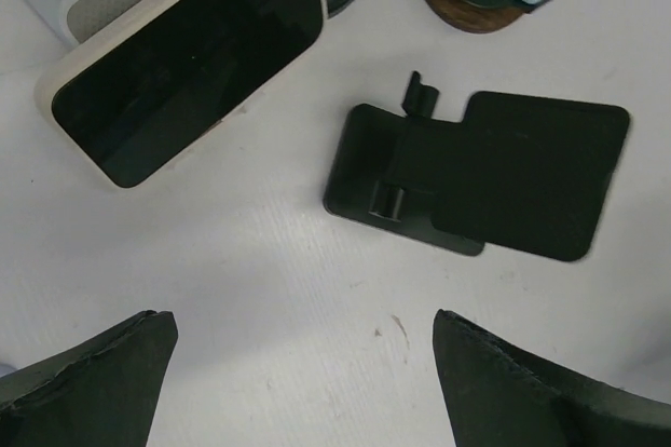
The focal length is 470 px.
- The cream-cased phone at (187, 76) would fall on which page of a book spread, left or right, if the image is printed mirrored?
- Right.
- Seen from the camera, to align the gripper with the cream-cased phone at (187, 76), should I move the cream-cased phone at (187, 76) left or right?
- Right.
